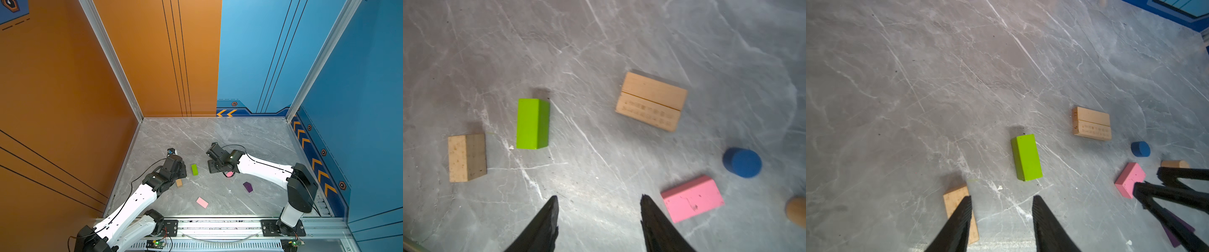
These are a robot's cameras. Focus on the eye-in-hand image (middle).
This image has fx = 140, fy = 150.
TCP to the pink slab @ x=693, y=199 along tool axis - 4.6 cm
TCP to the engraved tan block @ x=651, y=101 along tool axis - 10.3 cm
TCP to the blue cylinder @ x=743, y=162 along tool axis - 5.8 cm
the engraved tan block @ x=651, y=101 left/right from fingers - 6.5 cm to the right
the blue cylinder @ x=743, y=162 left/right of gripper - right
